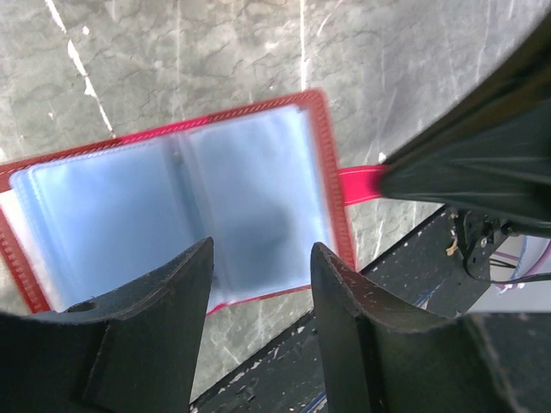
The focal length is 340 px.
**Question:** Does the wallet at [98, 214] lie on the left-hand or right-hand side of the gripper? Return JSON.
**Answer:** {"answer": "left"}

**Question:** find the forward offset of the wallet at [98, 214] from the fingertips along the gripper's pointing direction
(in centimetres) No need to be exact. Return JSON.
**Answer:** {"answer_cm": 1}

